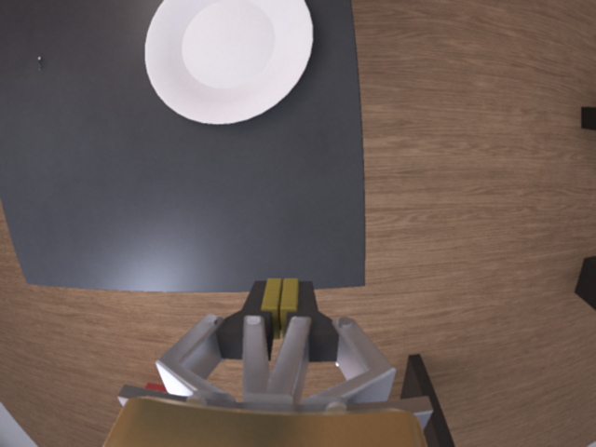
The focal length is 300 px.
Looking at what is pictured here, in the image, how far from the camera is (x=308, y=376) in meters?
1.539

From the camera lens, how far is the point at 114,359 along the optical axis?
1.612 m

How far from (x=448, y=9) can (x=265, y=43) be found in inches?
42.94

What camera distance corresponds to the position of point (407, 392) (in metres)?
1.439

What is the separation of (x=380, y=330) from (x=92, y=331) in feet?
5.663

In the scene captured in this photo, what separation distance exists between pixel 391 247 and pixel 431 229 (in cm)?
19.5

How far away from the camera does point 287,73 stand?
13.75 inches

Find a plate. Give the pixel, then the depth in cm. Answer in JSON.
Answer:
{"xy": [227, 55], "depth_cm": 35.5}

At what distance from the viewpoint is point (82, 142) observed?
15.77 inches

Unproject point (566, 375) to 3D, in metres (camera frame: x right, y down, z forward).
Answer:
(2.205, 1.250, 1.581)

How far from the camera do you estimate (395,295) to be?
53.12 inches

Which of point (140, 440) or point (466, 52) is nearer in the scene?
point (140, 440)

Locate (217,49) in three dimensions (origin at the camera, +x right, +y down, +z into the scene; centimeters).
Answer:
(-10.8, -23.2, 35.2)

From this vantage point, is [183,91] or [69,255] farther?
[69,255]

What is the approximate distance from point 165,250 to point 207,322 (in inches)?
15.84

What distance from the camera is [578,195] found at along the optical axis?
44.77 inches

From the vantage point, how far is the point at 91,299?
1.458m

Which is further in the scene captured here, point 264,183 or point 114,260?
point 114,260
